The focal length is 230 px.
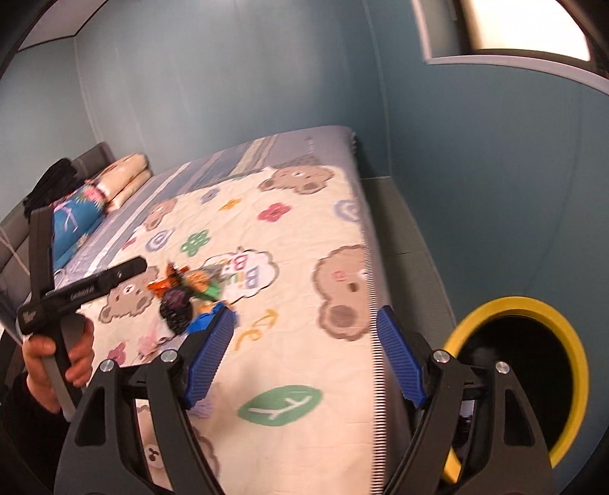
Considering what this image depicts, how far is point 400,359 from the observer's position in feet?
0.278

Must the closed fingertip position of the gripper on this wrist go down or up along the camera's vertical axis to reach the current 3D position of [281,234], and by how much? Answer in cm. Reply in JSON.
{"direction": "up", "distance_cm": 6.3}

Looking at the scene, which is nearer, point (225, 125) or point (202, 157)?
point (225, 125)

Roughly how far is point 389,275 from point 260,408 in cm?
89.2

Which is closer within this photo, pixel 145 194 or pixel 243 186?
pixel 243 186

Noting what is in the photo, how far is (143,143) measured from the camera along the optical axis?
162.1 cm

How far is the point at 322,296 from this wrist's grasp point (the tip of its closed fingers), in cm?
22.8

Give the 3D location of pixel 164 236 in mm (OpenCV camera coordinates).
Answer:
(-453, -32, 649)

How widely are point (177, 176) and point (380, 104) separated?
1.529 m

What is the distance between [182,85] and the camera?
4.306 feet

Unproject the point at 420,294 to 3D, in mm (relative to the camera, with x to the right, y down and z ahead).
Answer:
(477, 203, 887)

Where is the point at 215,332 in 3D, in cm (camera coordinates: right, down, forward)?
(-4.1, 3.9, 9.5)

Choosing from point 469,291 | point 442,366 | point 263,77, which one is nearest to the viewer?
point 442,366

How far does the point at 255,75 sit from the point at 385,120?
0.984 metres

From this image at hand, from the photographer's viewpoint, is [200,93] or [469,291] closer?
[469,291]

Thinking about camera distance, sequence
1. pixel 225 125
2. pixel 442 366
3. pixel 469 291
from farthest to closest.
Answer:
pixel 225 125 → pixel 469 291 → pixel 442 366

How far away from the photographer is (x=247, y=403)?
24.0 cm

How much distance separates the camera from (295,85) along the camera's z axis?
133.8cm

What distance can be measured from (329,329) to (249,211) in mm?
415

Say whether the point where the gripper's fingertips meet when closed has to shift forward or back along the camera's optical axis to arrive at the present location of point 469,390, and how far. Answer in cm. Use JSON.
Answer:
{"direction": "back", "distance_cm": 7.0}

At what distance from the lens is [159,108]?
4.678 feet

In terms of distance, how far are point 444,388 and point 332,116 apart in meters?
1.724

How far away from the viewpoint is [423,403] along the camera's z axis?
6.1 centimetres

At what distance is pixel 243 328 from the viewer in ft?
1.126

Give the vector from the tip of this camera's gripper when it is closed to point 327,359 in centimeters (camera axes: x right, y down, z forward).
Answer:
(2.6, 10.6, 14.1)

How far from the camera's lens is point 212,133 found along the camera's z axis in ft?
5.236

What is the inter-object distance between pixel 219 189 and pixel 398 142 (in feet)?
3.756
